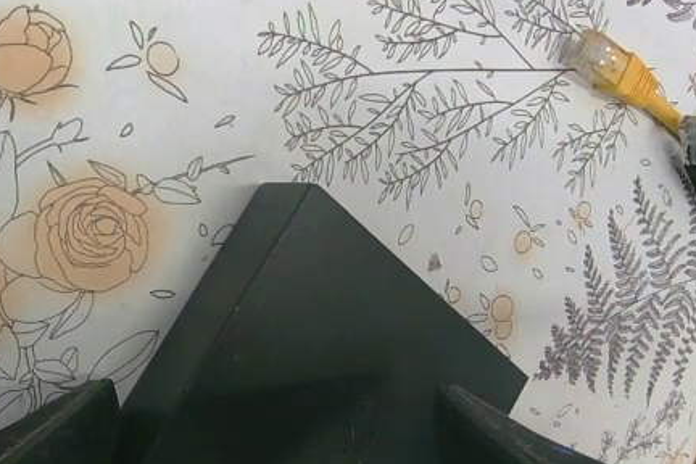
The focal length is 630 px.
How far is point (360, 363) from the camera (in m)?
0.153
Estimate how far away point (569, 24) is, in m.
0.211
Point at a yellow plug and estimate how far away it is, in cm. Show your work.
Location: (616, 70)
Edges: (617, 97), (641, 60)
Apparent span = √((641 - 617)² + (97 - 60)²) = 44 px
Physical span ≈ 1.5 cm
Distance from the camera = focal length · physical span / apparent span = 630 · 1.5 / 44 = 21.5 cm
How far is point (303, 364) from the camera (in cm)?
14.5
